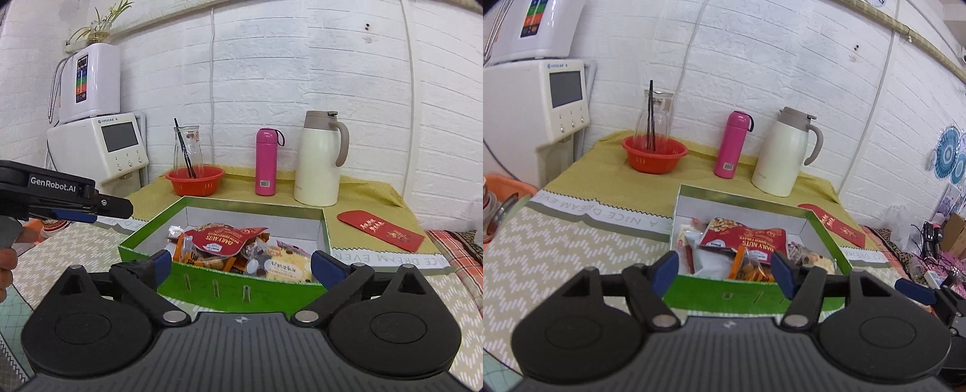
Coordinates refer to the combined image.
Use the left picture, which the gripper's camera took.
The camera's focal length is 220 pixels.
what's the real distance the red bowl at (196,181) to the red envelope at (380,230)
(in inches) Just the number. 19.1
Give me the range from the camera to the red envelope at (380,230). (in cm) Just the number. 43.5
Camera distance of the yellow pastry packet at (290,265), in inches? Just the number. 9.9
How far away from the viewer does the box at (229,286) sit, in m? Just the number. 0.234
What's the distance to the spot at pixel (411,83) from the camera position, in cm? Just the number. 49.3
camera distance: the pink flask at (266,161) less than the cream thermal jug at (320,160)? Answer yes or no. no
